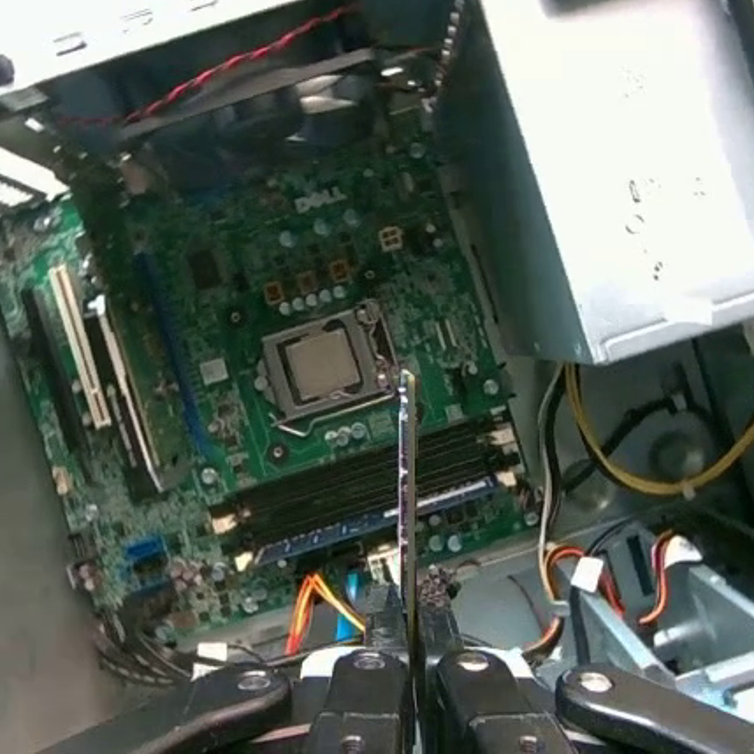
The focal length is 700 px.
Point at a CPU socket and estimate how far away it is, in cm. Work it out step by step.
Location: (324, 366)
Opposite edges: (263, 385), (390, 343)
Span in the image = sqrt((390 - 263)^2 + (385 - 343)^2) = 134 px
Physical span ≈ 7.0 cm
Distance = focal length * physical span / span in the image = 700 * 7.0 / 134 = 36.6 cm
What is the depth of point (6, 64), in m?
0.214
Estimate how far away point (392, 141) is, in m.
0.368
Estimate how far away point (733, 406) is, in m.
0.354
